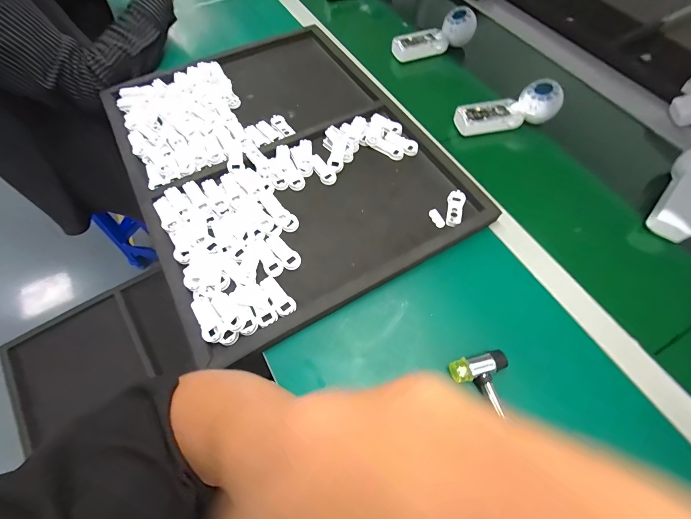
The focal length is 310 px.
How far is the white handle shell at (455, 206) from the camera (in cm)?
45.0
